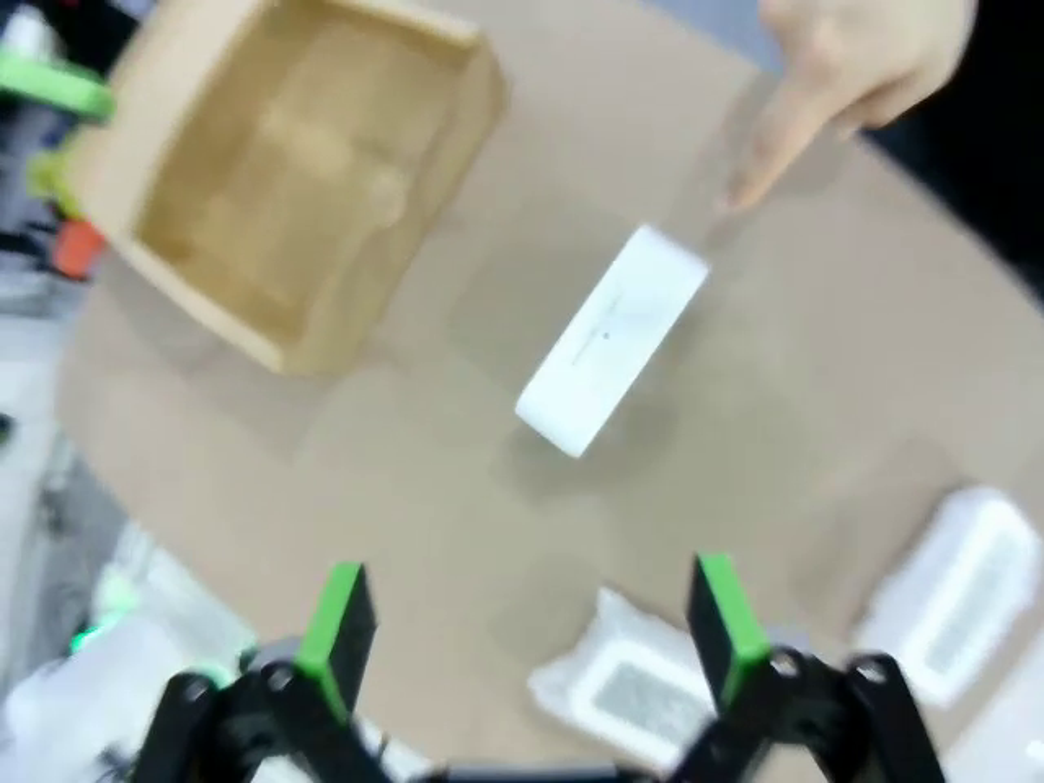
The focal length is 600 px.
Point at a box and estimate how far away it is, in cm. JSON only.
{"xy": [294, 180], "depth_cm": 42.3}
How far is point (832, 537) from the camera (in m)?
0.38
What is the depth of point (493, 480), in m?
0.41
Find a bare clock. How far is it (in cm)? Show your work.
Location: (612, 340)
Endpoints: (543, 436), (677, 243)
Span in pixels = √((677 − 543)² + (436 − 243)²) = 235 px
Real span ≈ 13.3 cm
Depth = focal length × real span ÷ span in pixels = 600 × 13.3 ÷ 235 = 34.0 cm
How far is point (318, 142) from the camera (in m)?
0.42
